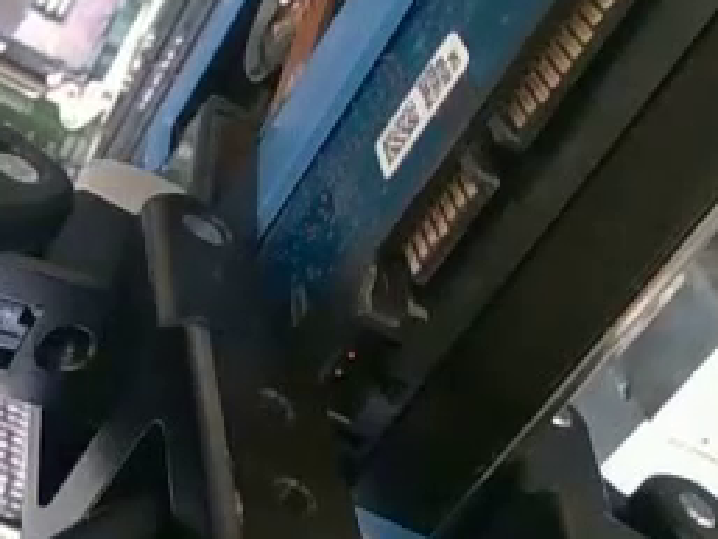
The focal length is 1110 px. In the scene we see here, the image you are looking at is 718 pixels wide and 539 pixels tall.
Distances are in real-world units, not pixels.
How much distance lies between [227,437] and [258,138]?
0.068m

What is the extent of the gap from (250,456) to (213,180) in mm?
61

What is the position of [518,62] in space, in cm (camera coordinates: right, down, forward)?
(1.4, -1.8, 9.9)

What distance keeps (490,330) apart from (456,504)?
0.020 m

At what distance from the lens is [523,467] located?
0.370 ft

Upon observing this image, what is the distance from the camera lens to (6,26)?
0.451 meters

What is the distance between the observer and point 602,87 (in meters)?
0.095

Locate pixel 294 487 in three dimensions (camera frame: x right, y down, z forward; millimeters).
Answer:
(-5, 17, 84)

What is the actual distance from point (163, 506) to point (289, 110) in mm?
65

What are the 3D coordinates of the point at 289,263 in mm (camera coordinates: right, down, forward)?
(-8, -1, 122)

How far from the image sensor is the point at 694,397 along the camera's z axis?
38.4 centimetres

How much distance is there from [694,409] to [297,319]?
11.77 inches

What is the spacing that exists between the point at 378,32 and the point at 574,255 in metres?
0.038

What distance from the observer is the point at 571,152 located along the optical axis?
0.097 metres

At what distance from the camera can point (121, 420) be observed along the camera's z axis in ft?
0.322

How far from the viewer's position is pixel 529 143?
9.9 centimetres

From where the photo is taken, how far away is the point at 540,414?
0.352ft

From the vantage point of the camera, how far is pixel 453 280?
10.4cm
